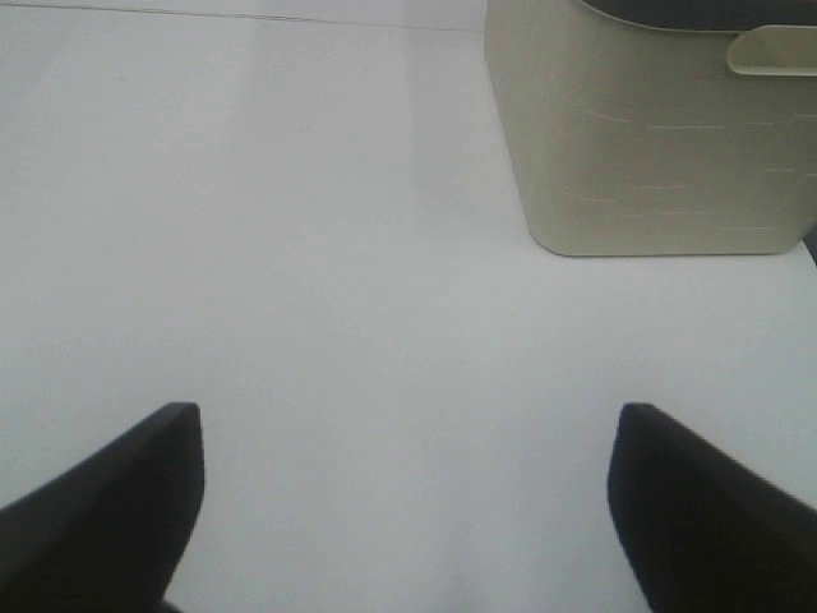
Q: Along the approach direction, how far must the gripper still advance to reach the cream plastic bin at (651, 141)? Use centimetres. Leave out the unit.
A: 29.8
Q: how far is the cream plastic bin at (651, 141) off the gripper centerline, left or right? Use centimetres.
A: 15.6 to the right
